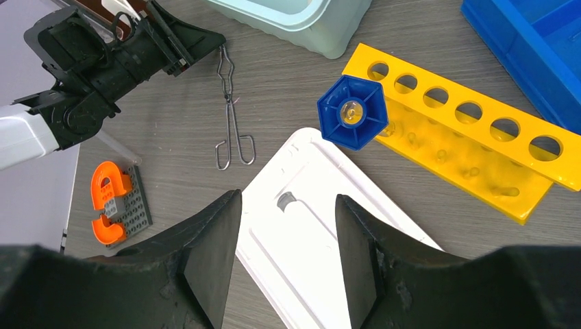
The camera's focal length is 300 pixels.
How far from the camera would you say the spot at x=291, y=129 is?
44.4 cm
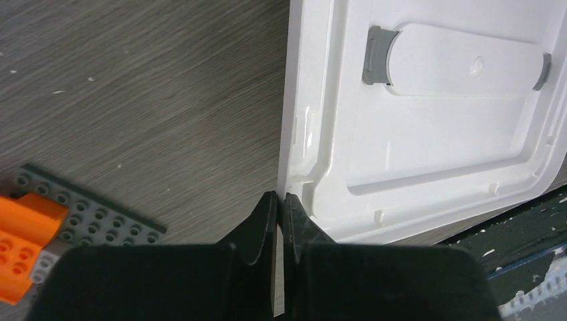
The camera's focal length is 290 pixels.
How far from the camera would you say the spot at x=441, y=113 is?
19.3 cm
